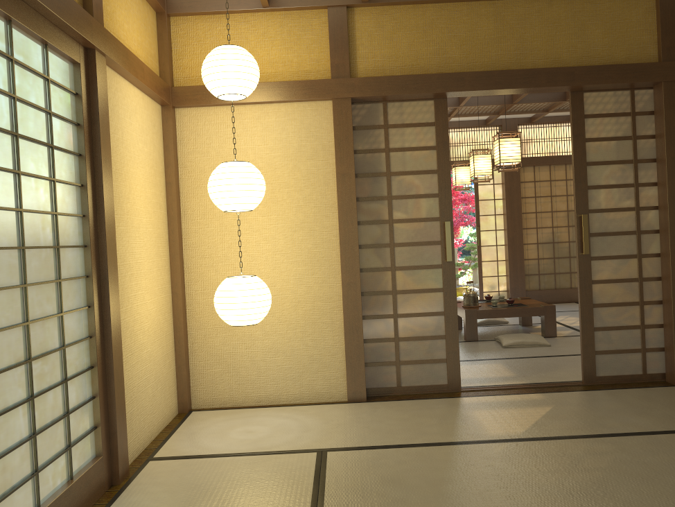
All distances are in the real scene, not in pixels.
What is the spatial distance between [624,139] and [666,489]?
9.18 ft

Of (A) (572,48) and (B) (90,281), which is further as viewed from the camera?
(A) (572,48)

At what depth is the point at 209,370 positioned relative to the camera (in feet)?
15.0

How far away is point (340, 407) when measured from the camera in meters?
4.37

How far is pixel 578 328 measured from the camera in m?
7.26

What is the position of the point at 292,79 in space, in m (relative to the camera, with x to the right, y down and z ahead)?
(-0.33, -1.28, 4.53)

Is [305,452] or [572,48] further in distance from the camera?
[572,48]

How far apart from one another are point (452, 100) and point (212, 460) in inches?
244

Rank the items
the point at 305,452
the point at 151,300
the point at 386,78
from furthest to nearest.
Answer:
the point at 386,78
the point at 151,300
the point at 305,452

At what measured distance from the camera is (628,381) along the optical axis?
468 centimetres

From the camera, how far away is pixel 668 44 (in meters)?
4.45

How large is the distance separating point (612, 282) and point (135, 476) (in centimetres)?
360

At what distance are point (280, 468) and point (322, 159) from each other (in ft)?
7.37

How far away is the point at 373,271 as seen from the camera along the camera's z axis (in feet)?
15.4

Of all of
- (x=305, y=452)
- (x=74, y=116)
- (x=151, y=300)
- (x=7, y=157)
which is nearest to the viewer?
(x=7, y=157)

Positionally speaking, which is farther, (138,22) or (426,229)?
(426,229)

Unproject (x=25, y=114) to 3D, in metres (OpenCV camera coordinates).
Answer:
(-1.28, -0.57, 2.53)

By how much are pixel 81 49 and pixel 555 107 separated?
7.15 metres

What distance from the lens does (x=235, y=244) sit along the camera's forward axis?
4.56 meters

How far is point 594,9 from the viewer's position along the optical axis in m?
4.50

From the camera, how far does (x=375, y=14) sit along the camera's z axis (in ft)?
14.8

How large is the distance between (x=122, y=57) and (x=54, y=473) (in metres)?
2.20

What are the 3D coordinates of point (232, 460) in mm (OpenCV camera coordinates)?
(-581, 1144, 3417)
